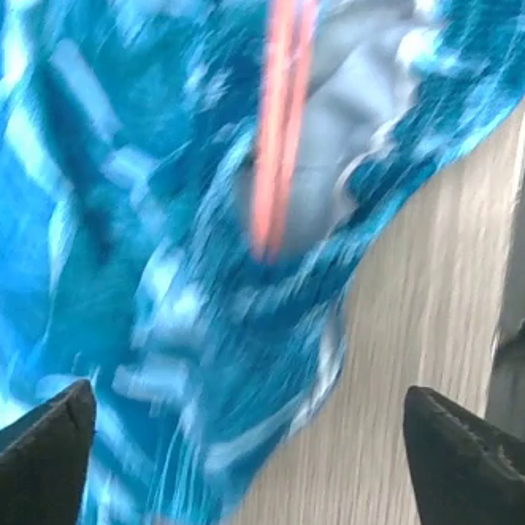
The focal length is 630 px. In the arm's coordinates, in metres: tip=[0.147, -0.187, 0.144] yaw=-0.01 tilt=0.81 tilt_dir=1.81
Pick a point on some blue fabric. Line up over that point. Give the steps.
Blue fabric: pixel (72, 248)
Spot straight below the gripper: (327, 336)
Error right in the picture: about -0.096 m
Error up in the picture: about 0.037 m
Picture right, in the arm's axes = (cos(yaw), sin(yaw)) = (cos(-0.01), sin(-0.01)) = (1.000, -0.010)
Picture up, in the arm's axes = (-sin(yaw), cos(yaw)) = (0.010, 1.000)
Move = error right * picture right + error up * picture up = -0.096 * (1.000, -0.010) + 0.037 * (0.010, 1.000) = (-0.096, 0.038) m
Target = tip + move = (0.147, -0.187) + (-0.096, 0.038) = (0.051, -0.149) m
Length of the move = sqrt((-0.096)^2 + 0.038^2) = 0.103 m
Lined up before moving (within 0.02 m)? 0.103 >= 0.02, so no
